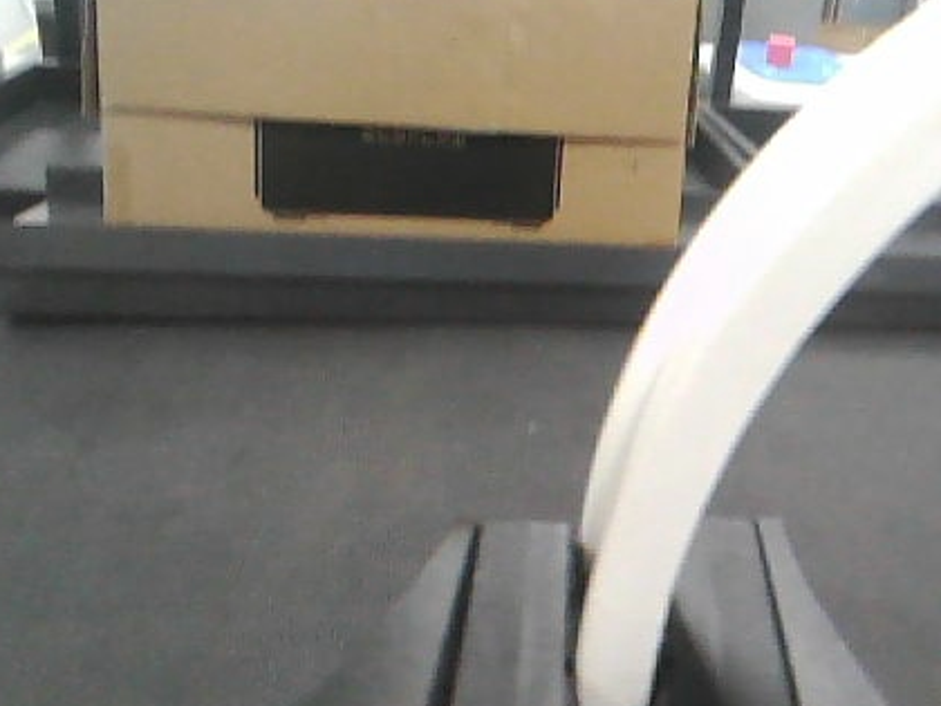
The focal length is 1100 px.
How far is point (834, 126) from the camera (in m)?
0.085
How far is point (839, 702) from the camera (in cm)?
8.1
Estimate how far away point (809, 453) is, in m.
0.779
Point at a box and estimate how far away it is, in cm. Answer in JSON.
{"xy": [339, 93], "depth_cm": 84.4}
